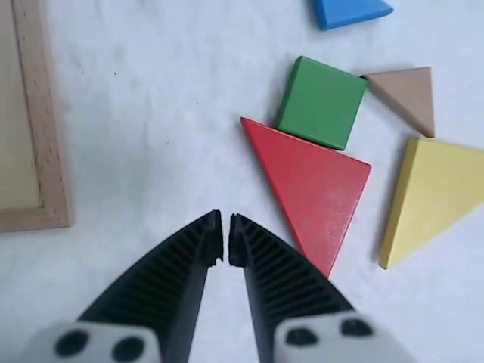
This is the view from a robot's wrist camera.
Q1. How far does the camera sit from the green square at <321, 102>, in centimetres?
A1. 16.1 centimetres

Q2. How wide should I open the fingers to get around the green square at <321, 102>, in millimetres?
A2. 36 millimetres

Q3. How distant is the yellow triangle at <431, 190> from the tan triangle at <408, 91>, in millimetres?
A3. 51 millimetres

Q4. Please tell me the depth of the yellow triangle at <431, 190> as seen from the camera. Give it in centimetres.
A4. 17.4 centimetres

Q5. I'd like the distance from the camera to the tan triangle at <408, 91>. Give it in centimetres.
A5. 16.7 centimetres

